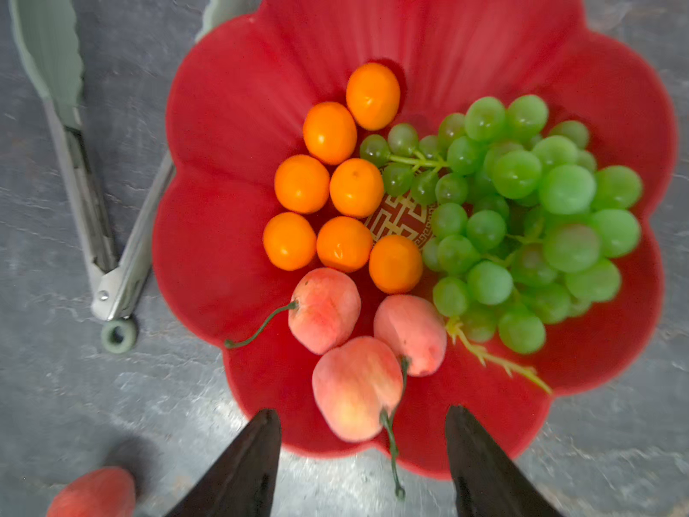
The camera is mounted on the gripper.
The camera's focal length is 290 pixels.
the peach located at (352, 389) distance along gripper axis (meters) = 0.028
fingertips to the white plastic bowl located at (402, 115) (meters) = No white plastic bowl in view
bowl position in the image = (234, 112)
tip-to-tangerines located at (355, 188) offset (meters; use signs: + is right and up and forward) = (-0.001, +0.046, +0.101)
